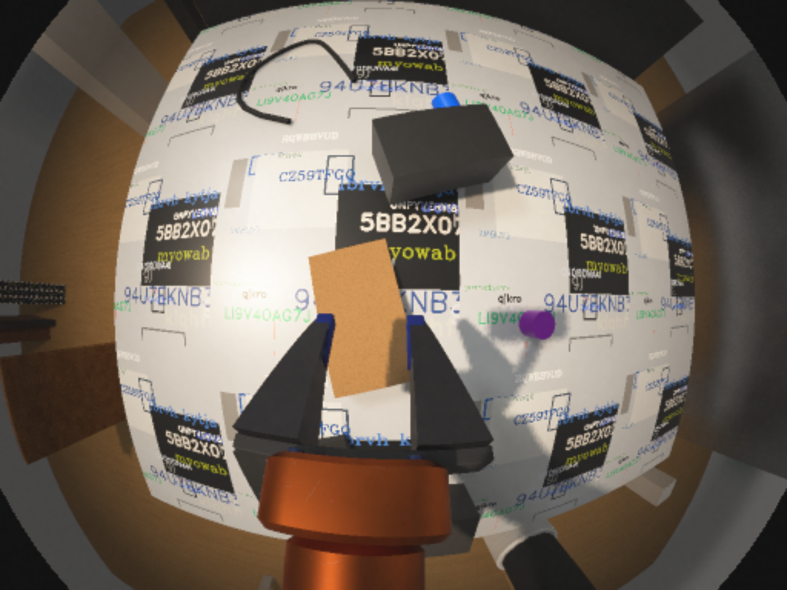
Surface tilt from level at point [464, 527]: 0 deg
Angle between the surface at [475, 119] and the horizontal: 0 deg
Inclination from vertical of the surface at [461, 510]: 1 deg
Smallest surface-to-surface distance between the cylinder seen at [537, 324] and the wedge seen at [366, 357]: 10.2 cm
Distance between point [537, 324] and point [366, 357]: 14.3 cm
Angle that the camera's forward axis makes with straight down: 4 deg
